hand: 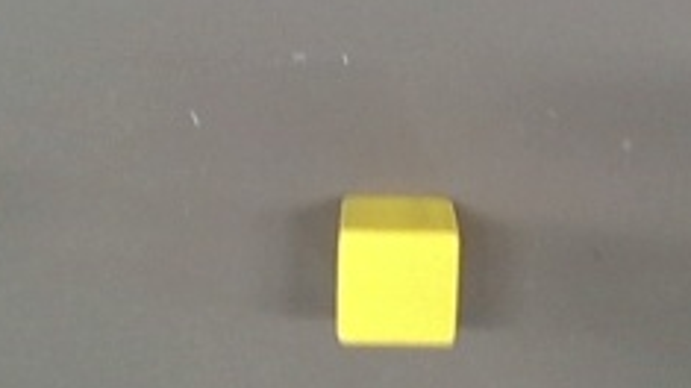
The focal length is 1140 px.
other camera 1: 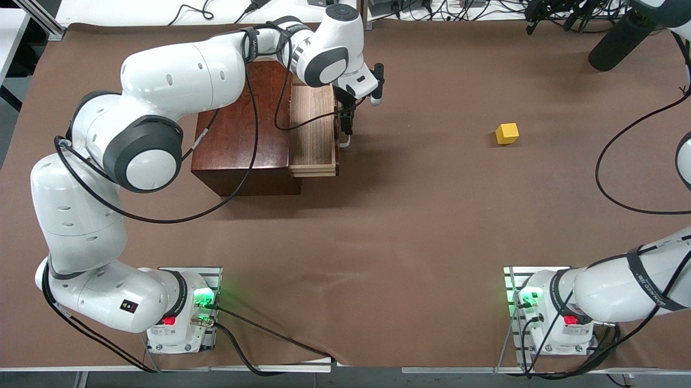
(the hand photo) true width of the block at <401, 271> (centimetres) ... 5.1
